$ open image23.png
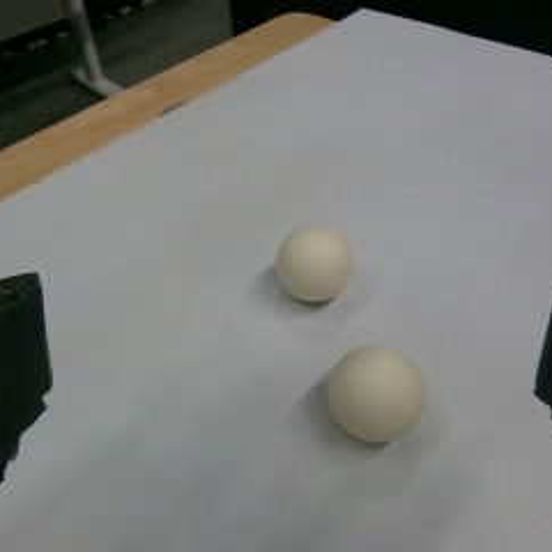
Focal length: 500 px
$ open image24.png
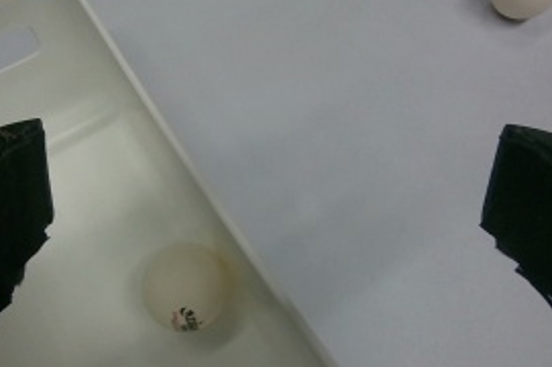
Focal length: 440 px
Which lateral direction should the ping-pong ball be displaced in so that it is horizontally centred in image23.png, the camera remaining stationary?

left

